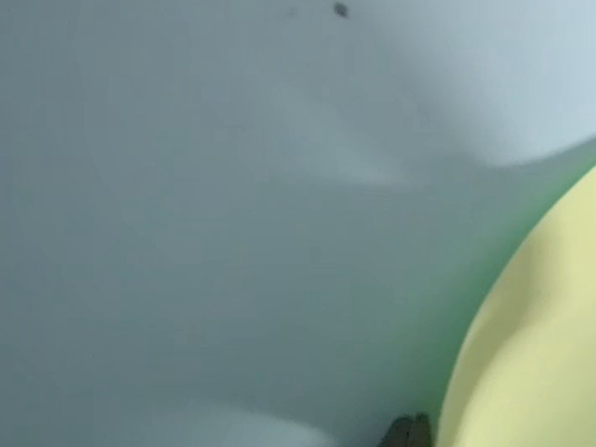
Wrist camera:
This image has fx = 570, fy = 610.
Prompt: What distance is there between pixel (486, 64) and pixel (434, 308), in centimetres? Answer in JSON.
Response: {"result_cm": 4.0}

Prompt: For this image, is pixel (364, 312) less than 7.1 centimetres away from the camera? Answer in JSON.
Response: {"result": false}

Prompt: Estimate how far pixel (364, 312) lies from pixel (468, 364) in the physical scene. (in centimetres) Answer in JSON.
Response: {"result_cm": 2.4}

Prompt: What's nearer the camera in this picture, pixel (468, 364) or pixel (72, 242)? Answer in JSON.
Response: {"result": "pixel (72, 242)"}

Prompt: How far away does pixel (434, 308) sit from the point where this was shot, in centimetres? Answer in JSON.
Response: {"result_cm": 9.7}

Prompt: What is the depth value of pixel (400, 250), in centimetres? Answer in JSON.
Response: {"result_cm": 9.2}

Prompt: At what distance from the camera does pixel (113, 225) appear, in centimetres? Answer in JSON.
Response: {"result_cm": 7.8}

